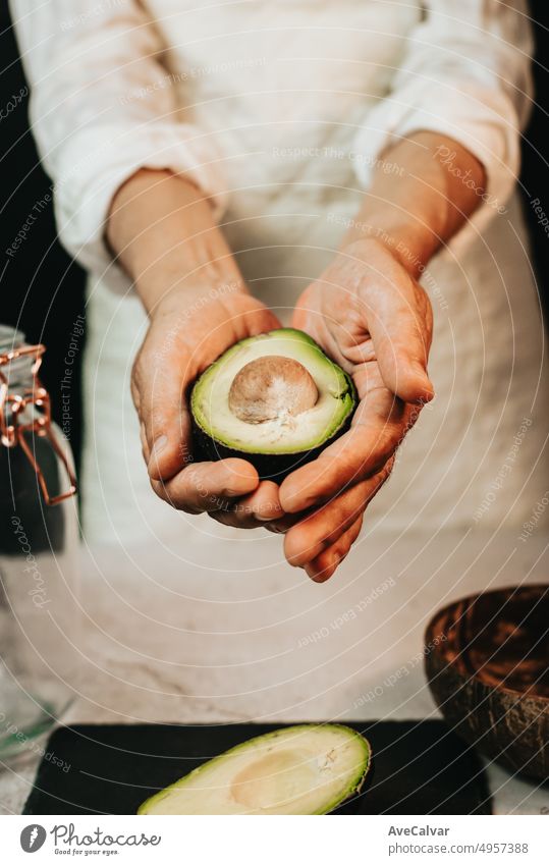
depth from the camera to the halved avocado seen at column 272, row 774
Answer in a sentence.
The distance from the camera to the halved avocado seen at column 272, row 774 comes out to 51.9 centimeters.
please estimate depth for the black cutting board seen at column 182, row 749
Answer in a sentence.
From the viewpoint of this photo, the black cutting board seen at column 182, row 749 is 56.6 centimeters away.
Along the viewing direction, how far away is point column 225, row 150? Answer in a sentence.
Along the camera's viewing axis, point column 225, row 150 is 62.1 centimeters out.
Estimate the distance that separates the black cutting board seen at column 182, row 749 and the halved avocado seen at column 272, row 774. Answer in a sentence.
Taking depth into account, the black cutting board seen at column 182, row 749 and the halved avocado seen at column 272, row 774 are 6.1 centimeters apart.
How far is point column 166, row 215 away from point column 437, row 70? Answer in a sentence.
The Euclidean distance from point column 166, row 215 to point column 437, row 70 measures 14.2 centimeters.
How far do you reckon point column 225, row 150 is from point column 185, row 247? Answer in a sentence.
Measured in 3D, the distance from point column 225, row 150 to point column 185, row 247 is 6.6 centimeters.
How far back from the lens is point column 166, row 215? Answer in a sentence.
The camera sees point column 166, row 215 at a depth of 58.5 centimeters.
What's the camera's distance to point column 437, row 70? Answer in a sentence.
The camera depth at point column 437, row 70 is 59.5 centimeters.
